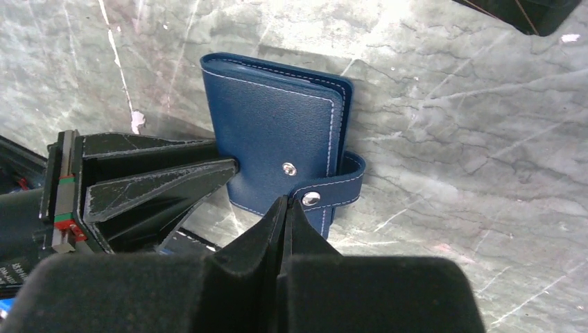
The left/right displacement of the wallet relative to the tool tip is 3 millimetres left.
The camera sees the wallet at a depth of 139 millimetres.
